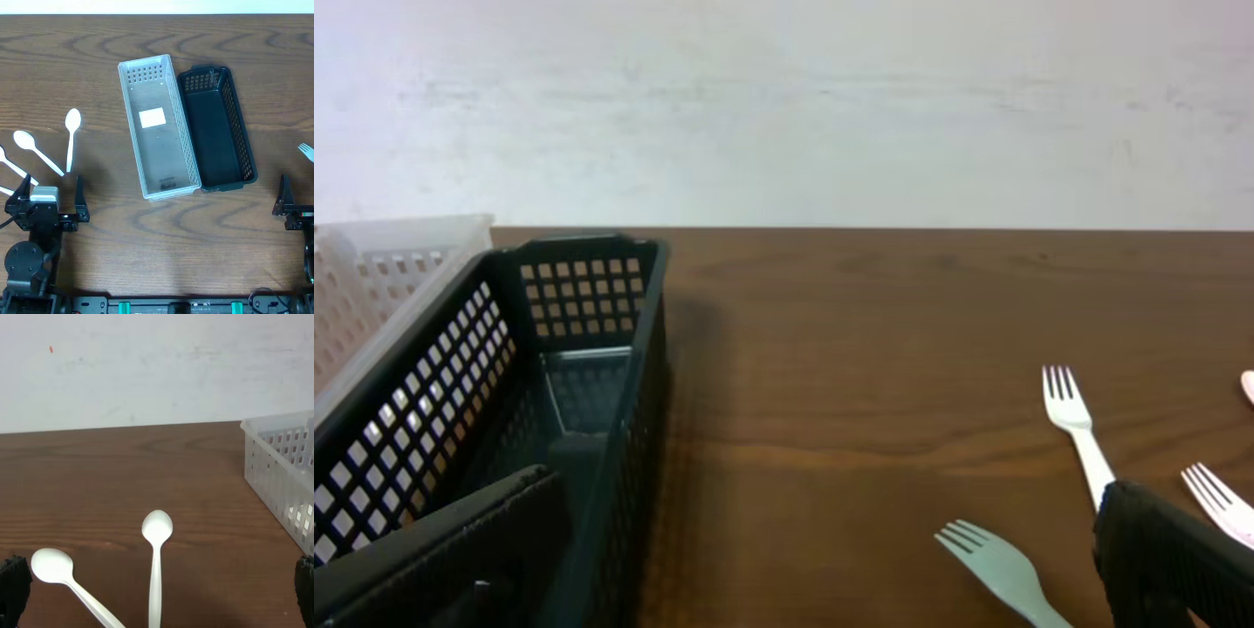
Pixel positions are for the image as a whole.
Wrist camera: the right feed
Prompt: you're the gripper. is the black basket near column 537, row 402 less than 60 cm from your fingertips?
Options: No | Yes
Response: Yes

